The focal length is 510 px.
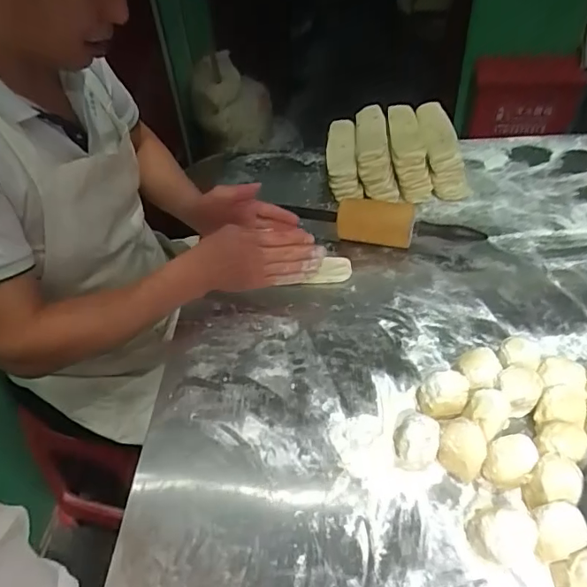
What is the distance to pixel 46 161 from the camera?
0.661 m

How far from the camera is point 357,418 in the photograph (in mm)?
611

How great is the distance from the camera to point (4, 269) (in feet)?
1.939

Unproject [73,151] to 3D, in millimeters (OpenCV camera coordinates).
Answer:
(-301, -195, 693)

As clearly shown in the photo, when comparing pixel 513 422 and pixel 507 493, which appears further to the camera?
pixel 513 422

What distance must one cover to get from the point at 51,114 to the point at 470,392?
0.629 m

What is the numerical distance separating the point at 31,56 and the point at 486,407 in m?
0.658

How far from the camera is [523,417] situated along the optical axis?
594 mm

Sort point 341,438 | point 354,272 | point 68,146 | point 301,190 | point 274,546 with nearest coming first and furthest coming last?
point 274,546 → point 341,438 → point 68,146 → point 354,272 → point 301,190

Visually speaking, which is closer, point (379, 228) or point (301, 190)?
point (379, 228)

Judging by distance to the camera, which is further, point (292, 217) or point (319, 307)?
point (292, 217)

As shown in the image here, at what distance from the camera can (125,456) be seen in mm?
1025

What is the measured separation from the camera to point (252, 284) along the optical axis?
723mm

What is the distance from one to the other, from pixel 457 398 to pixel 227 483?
0.911 feet

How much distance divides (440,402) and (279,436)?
19.1 centimetres

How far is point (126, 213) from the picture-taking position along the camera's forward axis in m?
0.839

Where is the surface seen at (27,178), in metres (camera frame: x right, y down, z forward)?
(-0.338, -0.147, 0.642)

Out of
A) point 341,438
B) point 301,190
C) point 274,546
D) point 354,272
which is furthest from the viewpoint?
point 301,190

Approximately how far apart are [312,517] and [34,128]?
1.865ft

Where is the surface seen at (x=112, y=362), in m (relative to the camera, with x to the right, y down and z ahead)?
(-0.303, 0.116, 0.847)

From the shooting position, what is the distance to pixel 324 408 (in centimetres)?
62.5

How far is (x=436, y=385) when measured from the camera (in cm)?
58.5
